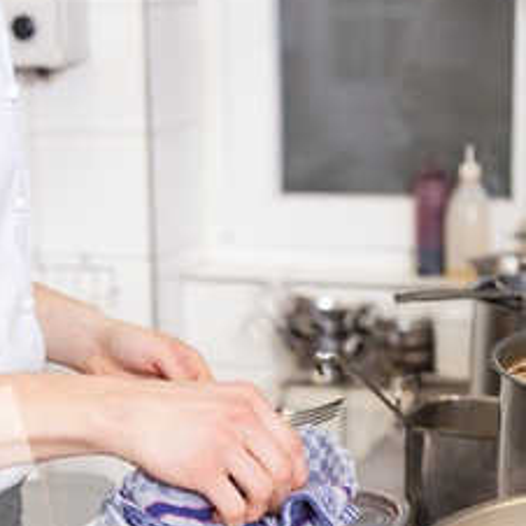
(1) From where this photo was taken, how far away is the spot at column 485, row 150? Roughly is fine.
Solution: Roughly 14 feet
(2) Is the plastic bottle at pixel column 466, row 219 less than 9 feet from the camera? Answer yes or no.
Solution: No
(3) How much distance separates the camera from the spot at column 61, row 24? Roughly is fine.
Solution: Roughly 14 feet
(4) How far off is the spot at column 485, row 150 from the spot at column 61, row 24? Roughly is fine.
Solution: Roughly 3 feet
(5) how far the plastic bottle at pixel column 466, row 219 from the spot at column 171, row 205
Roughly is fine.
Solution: Roughly 2 feet
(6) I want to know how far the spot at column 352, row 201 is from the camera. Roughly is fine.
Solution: Roughly 15 feet
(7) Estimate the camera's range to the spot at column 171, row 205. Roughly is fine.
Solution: Roughly 15 feet
